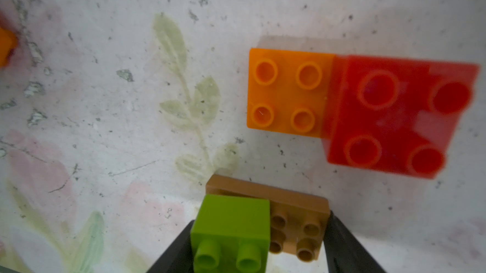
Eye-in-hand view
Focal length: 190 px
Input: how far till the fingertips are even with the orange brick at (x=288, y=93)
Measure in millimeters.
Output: 7 mm.
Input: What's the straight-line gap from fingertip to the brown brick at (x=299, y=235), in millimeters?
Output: 19 mm.
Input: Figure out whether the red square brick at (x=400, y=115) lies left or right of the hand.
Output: Right.
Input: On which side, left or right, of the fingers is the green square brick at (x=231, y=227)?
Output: Left.
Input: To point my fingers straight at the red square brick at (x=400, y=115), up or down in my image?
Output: Up.
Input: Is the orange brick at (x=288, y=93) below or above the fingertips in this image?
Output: Above.
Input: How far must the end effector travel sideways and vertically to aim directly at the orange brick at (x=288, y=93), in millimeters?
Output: Right by 10 mm and up by 65 mm.
